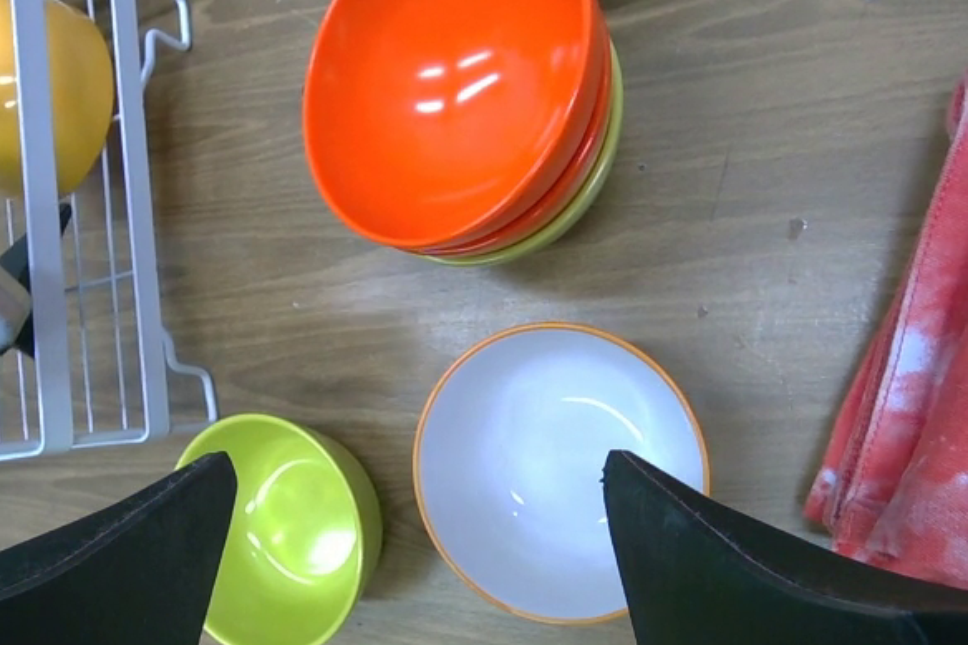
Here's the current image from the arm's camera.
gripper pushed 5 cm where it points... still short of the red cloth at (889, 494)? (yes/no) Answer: No
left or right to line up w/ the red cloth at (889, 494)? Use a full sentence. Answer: In the photo, the red cloth at (889, 494) is found to the right of the gripper.
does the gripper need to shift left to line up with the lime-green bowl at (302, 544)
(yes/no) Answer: Yes
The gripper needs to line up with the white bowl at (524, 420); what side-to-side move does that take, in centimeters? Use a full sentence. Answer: The lateral move that lines the hand up with the white bowl at (524, 420) is 4.3 cm right.
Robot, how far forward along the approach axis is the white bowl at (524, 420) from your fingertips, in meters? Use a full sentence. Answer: In the pointing direction, the distance still to close between the jaws and the white bowl at (524, 420) is 0.090 m.
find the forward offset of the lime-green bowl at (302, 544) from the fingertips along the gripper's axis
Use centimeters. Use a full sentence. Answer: Ignoring sideways offset, the lime-green bowl at (302, 544) is ahead of the fingertips along the gripper's pointing direction by 7.5 cm.
